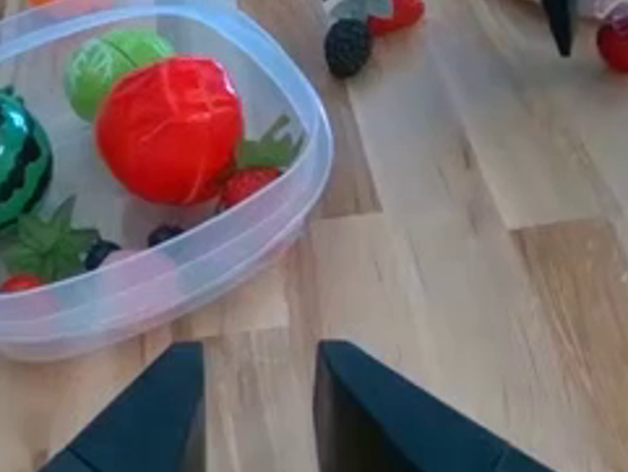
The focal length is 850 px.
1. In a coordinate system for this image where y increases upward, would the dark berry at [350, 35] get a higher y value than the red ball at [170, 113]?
Yes
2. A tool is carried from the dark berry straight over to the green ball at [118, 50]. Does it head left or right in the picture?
Left
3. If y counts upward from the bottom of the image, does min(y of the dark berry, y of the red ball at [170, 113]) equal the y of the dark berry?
No
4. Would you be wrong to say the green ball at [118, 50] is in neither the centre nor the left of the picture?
Yes
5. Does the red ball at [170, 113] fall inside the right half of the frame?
No
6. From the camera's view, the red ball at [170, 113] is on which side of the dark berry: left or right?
Left
